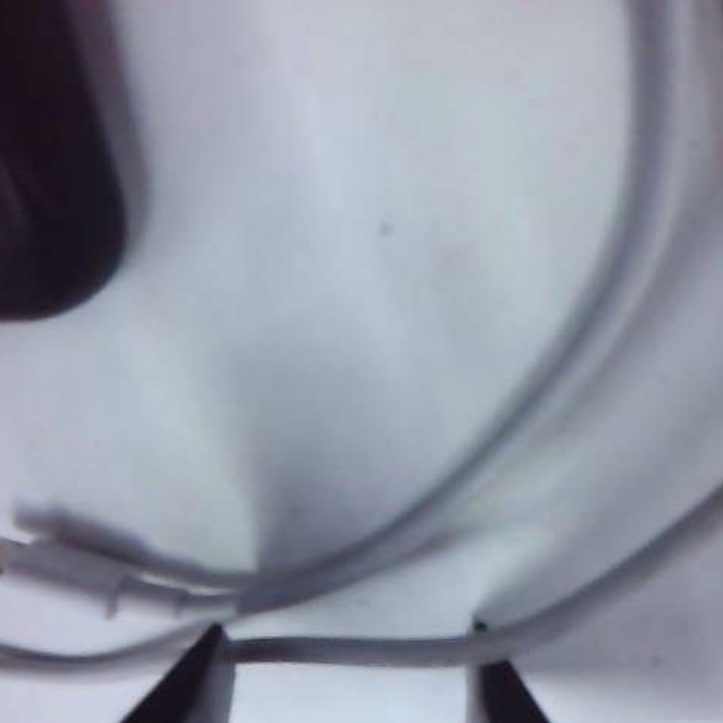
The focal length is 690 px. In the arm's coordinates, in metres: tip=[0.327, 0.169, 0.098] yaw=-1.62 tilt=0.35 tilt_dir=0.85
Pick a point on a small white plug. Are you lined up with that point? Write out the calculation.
Small white plug: pixel (48, 562)
Where the gripper would land: (377, 586)
Error right in the image ≈ -0.053 m
Error up in the image ≈ -0.001 m
Image right, in the arm's axes = (cos(yaw), sin(yaw)) = (cos(-1.62), sin(-1.62)) = (-0.049, -0.999)
Image up, in the arm's axes = (-sin(yaw), cos(yaw)) = (0.999, -0.049)
Move = error right * image right + error up * image up = -0.053 * (-0.049, -0.999) + (-0.001) * (0.999, -0.049) = (0.002, 0.053) m
New position = tip + move = (0.327, 0.169) + (0.002, 0.053) = (0.329, 0.222) m
Distance to move = sqrt(0.002^2 + 0.053^2) = 0.053 m
Lined up (within 0.02 m)? 0.053 >= 0.02, so no
